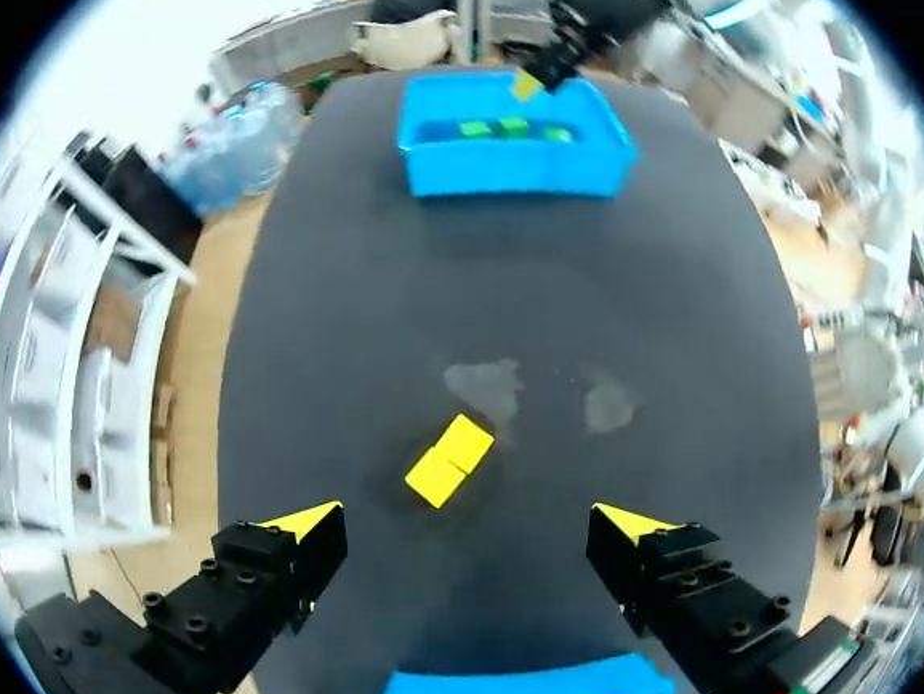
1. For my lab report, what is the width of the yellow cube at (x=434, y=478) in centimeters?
3.0
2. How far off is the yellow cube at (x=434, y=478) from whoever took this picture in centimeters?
22.1
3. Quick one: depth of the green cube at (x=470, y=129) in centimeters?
29.6
